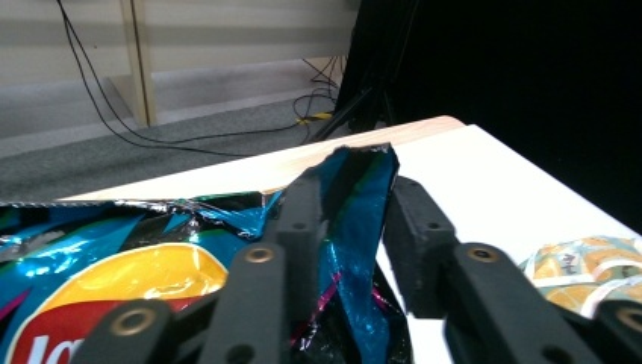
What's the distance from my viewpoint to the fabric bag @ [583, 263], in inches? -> Roughly 9.4 in.
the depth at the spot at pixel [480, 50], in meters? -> Roughly 1.298 m.
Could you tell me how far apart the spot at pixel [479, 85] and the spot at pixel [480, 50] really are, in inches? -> Roughly 5.3 in in a straight line.
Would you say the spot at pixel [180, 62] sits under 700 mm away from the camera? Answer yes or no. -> no
